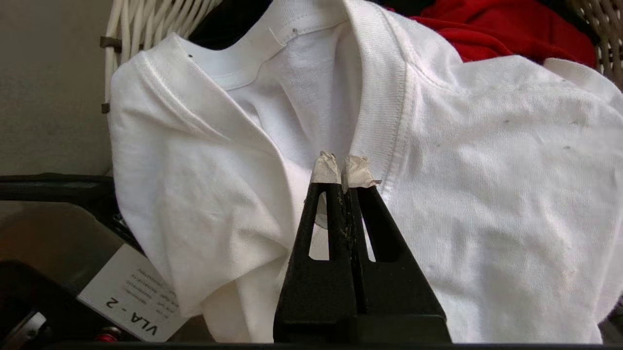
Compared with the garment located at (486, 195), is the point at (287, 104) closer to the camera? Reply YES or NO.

NO

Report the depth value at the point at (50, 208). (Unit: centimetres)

That's 29.2 cm.

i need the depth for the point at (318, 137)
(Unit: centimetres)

The point at (318, 137) sits about 16.3 cm away.

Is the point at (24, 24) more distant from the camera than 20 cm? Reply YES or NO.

YES

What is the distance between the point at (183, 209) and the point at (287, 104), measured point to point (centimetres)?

The distance is about 7.7 cm.

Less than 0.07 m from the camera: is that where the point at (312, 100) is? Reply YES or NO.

NO

